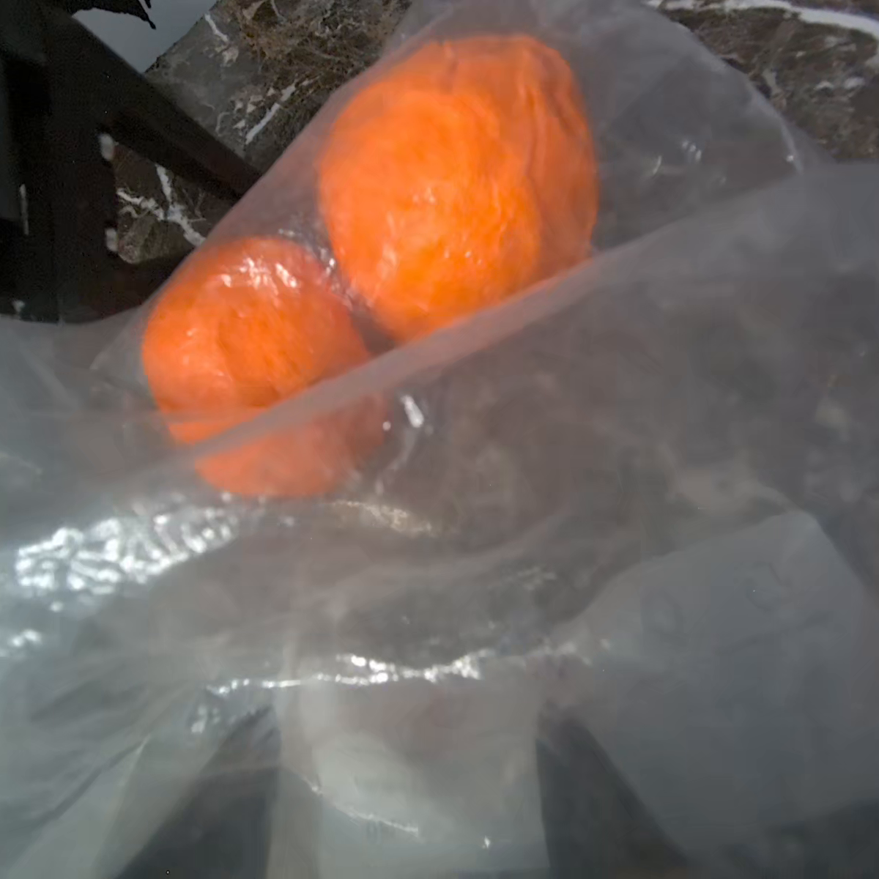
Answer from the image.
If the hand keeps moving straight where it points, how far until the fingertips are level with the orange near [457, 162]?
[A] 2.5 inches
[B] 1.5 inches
[A] 2.5 inches
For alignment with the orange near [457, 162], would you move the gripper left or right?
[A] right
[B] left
[A] right
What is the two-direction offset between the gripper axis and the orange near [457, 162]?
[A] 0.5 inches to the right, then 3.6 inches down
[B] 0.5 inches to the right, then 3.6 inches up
[B] 0.5 inches to the right, then 3.6 inches up
